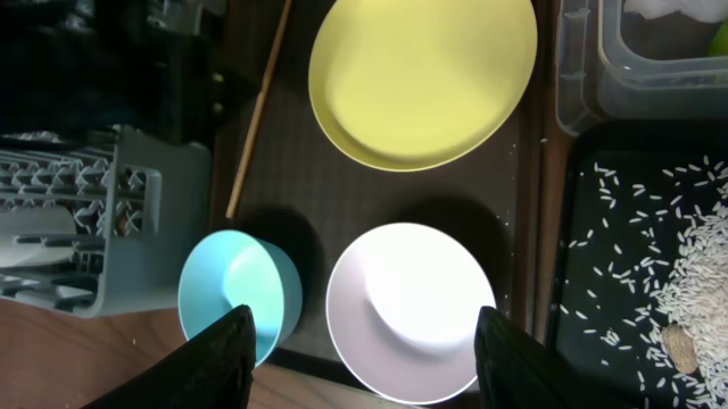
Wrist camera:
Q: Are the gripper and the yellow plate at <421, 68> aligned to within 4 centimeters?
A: No.
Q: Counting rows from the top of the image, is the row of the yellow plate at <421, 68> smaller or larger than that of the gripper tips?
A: The row number is smaller for the yellow plate at <421, 68>.
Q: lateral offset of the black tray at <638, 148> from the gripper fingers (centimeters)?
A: Close to 18.1 centimeters to the right.
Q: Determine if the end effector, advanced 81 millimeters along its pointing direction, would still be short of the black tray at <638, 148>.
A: Yes.
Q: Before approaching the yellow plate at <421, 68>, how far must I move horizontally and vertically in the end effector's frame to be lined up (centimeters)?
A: The gripper should go 4.9 centimeters to the right and 4.6 centimeters up.
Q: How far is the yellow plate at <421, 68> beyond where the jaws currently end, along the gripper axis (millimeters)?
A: Still 254 millimeters.
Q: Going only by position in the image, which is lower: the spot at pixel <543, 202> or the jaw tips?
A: In the image, the jaw tips appear lower than the spot at pixel <543, 202>.
